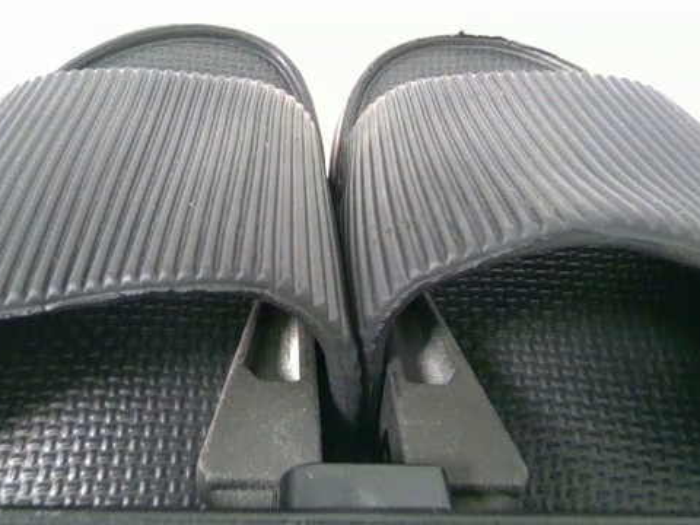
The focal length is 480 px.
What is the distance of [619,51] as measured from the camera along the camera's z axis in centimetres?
34.1

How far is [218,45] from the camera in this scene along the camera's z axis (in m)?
0.155

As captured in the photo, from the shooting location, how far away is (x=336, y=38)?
13.40 inches

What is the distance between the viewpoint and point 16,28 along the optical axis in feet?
1.209

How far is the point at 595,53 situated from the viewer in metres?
0.349

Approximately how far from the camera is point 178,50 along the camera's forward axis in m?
0.151

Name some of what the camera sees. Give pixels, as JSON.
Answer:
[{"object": "black slippers", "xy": [130, 190]}]
